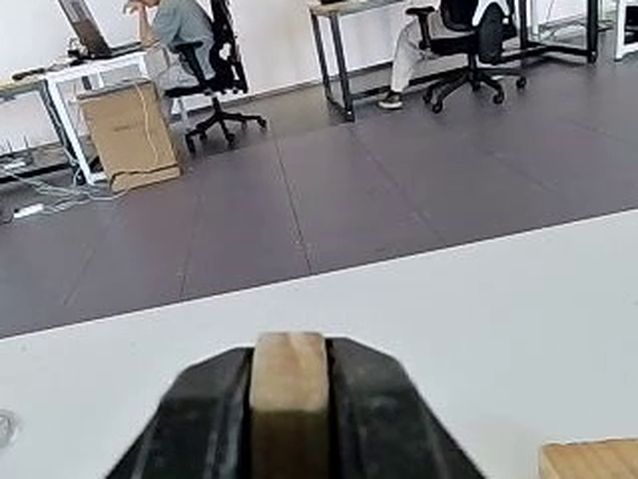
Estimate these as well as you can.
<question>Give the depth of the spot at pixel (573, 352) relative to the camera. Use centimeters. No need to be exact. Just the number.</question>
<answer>30</answer>
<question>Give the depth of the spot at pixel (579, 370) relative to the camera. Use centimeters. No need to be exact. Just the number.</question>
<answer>29</answer>
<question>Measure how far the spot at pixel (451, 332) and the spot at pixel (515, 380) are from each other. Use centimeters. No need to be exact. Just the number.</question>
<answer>5</answer>
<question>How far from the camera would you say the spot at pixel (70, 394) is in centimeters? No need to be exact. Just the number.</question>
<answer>36</answer>
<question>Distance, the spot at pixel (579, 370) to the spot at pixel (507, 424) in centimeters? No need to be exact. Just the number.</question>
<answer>5</answer>
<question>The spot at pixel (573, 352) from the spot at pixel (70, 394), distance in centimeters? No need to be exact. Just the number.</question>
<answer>29</answer>
